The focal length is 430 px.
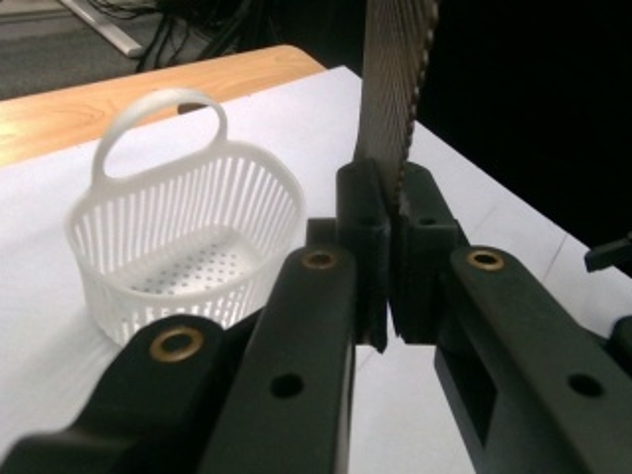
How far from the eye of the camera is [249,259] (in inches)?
13.81

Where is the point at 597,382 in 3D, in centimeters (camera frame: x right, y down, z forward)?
(3.5, 1.8, 5.1)

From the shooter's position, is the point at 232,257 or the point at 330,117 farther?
the point at 330,117

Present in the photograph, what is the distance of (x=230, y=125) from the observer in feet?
1.511

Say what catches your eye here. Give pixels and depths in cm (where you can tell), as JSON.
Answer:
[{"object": "comb", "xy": [392, 89]}, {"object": "basket", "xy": [188, 237], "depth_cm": 33.9}]

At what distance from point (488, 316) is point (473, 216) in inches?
18.02

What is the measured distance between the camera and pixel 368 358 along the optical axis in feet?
1.083

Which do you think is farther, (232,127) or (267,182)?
(232,127)

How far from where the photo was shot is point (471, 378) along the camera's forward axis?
76mm

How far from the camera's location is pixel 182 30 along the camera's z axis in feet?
5.839

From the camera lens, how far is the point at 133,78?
493mm

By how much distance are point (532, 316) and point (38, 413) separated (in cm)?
27.6

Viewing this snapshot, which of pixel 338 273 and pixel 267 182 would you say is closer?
pixel 338 273

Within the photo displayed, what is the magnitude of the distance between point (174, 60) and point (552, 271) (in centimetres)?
157.2

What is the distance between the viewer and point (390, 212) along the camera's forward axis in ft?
0.302

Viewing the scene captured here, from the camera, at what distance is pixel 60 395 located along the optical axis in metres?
0.256

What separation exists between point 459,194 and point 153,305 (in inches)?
15.65

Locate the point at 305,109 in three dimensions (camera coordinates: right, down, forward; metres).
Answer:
(-0.012, -0.156, 0.526)
